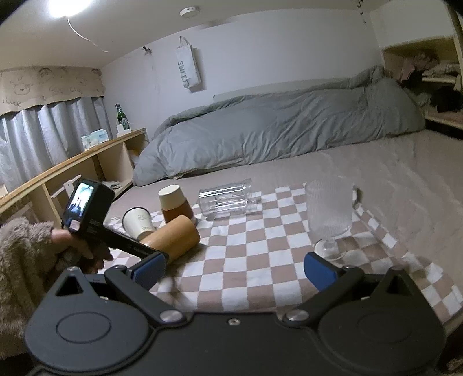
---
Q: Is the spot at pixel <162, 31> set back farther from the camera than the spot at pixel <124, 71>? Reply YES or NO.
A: NO
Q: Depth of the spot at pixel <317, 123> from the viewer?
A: 1098 millimetres
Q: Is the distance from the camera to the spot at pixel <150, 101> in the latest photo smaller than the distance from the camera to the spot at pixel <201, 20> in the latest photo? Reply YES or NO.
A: NO
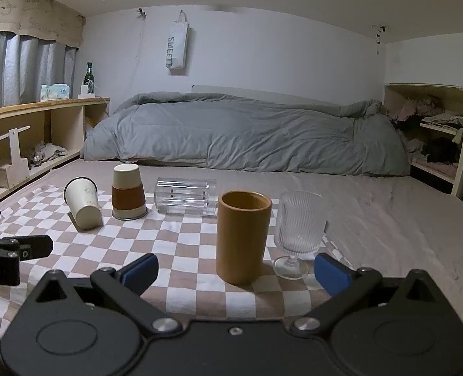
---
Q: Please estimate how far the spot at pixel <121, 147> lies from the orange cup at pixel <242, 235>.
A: 1011 millimetres
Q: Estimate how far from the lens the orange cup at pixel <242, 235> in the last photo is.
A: 300 millimetres
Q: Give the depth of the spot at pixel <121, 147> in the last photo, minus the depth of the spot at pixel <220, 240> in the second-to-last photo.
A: 654 millimetres
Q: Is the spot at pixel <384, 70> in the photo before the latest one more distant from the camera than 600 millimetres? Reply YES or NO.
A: YES
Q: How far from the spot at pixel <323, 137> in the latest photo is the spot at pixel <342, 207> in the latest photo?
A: 587 millimetres
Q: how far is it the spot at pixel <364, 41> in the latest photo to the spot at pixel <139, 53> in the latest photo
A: 1574 millimetres
